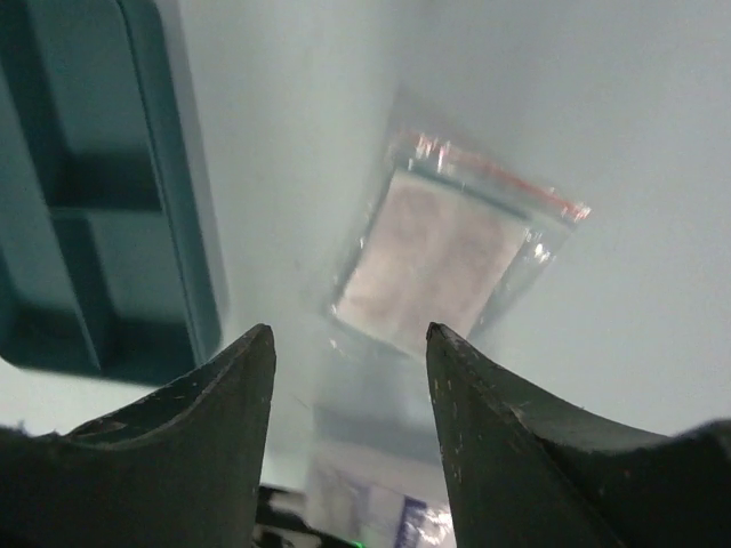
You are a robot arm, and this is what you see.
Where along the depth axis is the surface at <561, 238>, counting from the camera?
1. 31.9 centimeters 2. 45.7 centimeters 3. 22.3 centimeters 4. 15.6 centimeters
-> 3
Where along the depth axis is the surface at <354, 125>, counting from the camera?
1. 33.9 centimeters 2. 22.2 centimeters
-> 2
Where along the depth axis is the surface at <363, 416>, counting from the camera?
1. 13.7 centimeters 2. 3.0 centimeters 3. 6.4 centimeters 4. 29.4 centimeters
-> 4
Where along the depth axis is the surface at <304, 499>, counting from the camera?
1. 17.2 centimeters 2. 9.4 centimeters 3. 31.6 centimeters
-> 3
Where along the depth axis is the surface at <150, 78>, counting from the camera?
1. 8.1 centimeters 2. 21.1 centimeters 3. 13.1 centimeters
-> 2
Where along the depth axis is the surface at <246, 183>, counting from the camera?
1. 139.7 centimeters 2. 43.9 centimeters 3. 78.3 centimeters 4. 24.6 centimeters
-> 4
